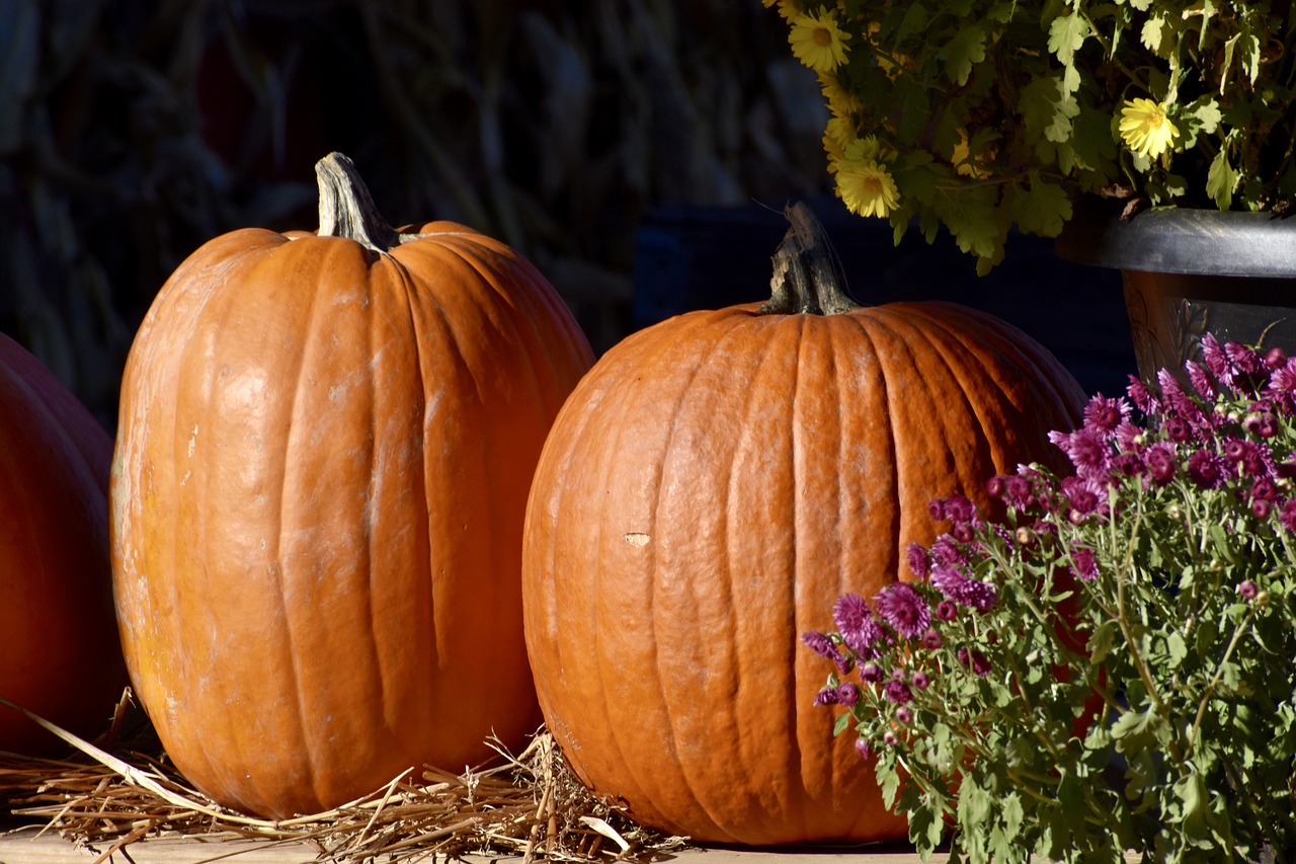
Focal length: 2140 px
Prompt: please estimate depth for the spot at (x=1279, y=323)
Response: 1.111 m

Prompt: Distance between the large orange pumpkin near (x=334, y=502) and the pumpkin stem near (x=806, y=270) please
Response: 0.297 m

Prompt: Which would the camera see as farther away: the pumpkin stem near (x=806, y=270) or the spot at (x=1184, y=399)?
Response: The pumpkin stem near (x=806, y=270)

Prompt: Determine whether the large orange pumpkin near (x=334, y=502) is positioned at a distance of less than 0.68 m from the camera. (yes/no)
Response: No

